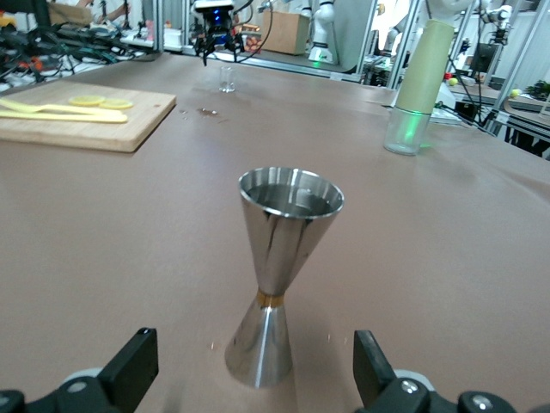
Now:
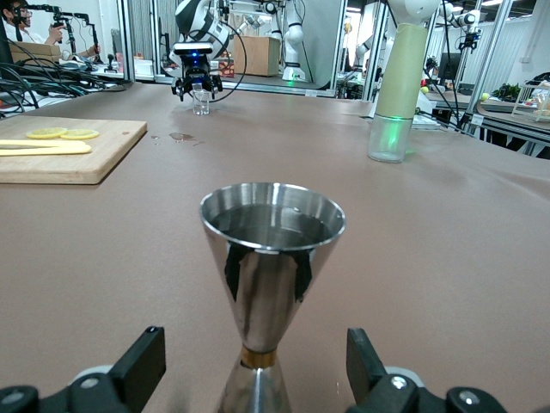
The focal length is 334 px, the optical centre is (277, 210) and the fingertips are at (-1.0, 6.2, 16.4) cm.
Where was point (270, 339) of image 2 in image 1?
[280, 286]
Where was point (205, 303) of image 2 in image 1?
[225, 262]
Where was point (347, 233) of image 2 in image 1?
[355, 218]
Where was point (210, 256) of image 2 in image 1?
[241, 220]
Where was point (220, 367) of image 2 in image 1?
[236, 311]
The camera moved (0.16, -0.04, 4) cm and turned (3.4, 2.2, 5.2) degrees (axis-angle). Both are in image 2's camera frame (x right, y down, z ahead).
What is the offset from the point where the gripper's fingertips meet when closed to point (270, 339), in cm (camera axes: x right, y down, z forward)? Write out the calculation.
Same point in image 1: (280, 286)
Lens distortion: small
Corrected for the turn = (280, 286) rotated by (-3.4, -2.2, -5.2) degrees = (275, 307)
Shift in y = 307 - 339 = -32 px
Pixels from centre = 307 - 210 = 97 px
Depth = (focal length * move down - pixels from centre * move ahead) / shift = (334 * (-0.04) - 97 * 4) / (-32) = (-13.36 - 388) / (-32) = -401.36 / (-32) = 12.5 cm
Right of the camera = (x - centre x) * depth / focal length = (270 - 277) * 12.5 / 334 = -0.3 cm
Down from the camera = (y - centre y) * depth / focal length = (339 - 210) * 12.5 / 334 = 4.8 cm
From the fingertips = (right, down, depth) - fingertips = (-0.3, 4.8, 12.5) - (-1.0, 6.2, 16.4) = (0.7, -1.4, -3.9) cm
If I closed now, would that point be between the fingertips? maybe
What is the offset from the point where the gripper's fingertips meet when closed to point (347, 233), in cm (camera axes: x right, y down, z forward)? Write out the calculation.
Same point in image 1: (355, 218)
Lens distortion: small
Corrected for the turn = (355, 218) rotated by (-3.4, -2.2, -5.2) degrees = (343, 231)
Shift in x = 343 - 347 = -4 px, too small to triangulate
Estimated depth: about 35.3 cm
Right of the camera = (x - centre x) * depth / focal length = (347 - 277) * 35.3 / 334 = 7.4 cm
Down from the camera = (y - centre y) * depth / focal length = (233 - 210) * 35.3 / 334 = 2.4 cm
From the fingertips = (right, down, depth) - fingertips = (7.4, 2.4, 35.3) - (-1.0, 6.2, 16.4) = (8.4, -3.8, 18.9) cm
If I closed now, would that point be between the fingertips? no
